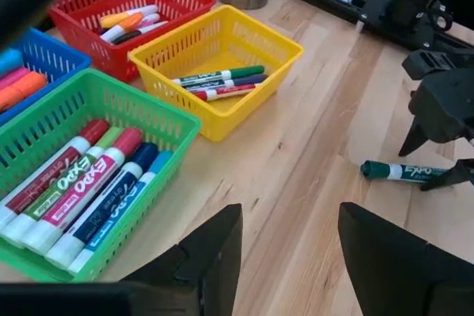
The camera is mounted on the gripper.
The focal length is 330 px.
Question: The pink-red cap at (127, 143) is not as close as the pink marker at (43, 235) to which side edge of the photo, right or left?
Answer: Left

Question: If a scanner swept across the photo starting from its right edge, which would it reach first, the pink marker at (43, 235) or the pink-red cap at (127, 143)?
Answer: The pink-red cap

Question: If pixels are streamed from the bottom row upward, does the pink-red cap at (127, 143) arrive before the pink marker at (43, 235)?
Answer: No

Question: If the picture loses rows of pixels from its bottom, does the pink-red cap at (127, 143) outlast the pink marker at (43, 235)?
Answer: Yes

